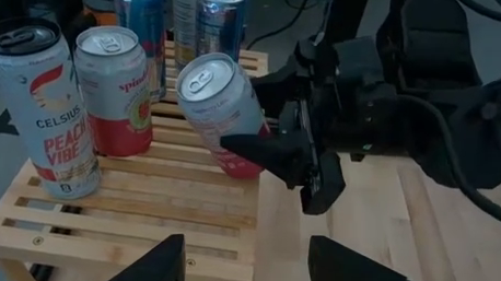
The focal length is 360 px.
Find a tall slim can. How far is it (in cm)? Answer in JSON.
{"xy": [41, 107], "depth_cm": 26.2}
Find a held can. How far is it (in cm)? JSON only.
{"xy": [221, 107], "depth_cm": 28.7}
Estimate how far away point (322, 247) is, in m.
0.10
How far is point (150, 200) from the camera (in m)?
0.35
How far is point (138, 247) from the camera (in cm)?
31.8
